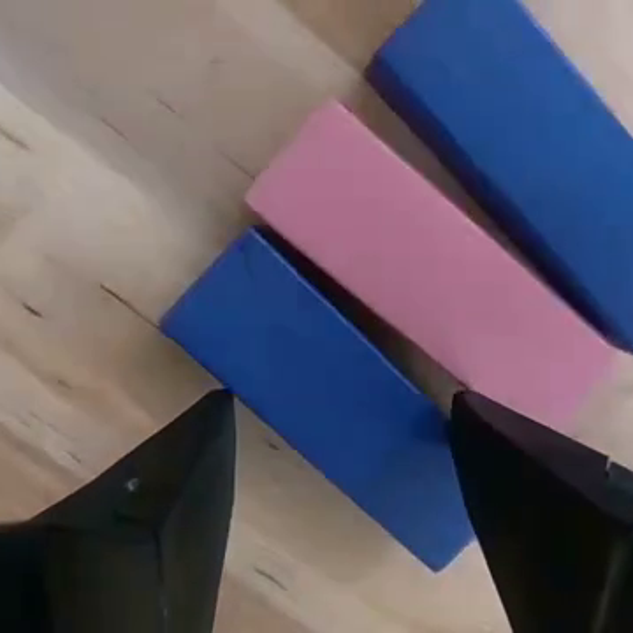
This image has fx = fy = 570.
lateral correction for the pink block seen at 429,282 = right by 1.2 cm
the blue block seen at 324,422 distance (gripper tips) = 0.8 cm
